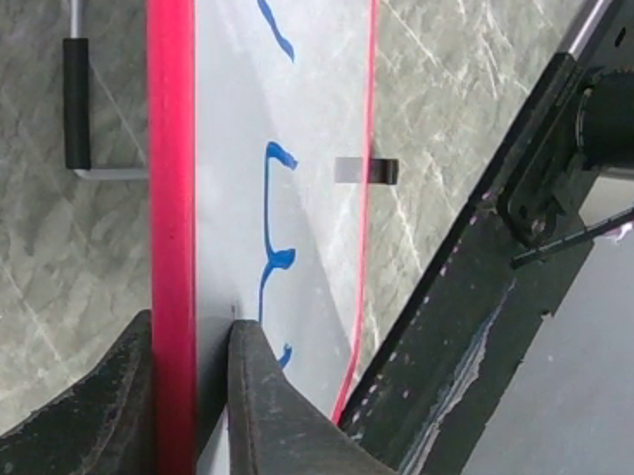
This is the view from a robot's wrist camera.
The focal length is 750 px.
> Can you tell if the spot at [192, 329] is closer to the camera than the spot at [474, 427]? Return a boolean.
true
> Identify the one closer to the camera: the spot at [266, 199] or the spot at [318, 249].
the spot at [266, 199]
> The spot at [489, 254] is how far from the camera? A rough figure will do.
492 mm
> Let me know the depth of the spot at [26, 33]. A rough figure will do.
282 mm
> Tell me the distance between the spot at [318, 249] and the spot at [26, 33]. A rough figure will do.
145 mm
> How far back from the lens is the spot at [624, 170]? A rough figure will do.
513 mm
> Determine the distance from the spot at [624, 170] to the spot at [192, 329]. A rough figure will do.
458 mm
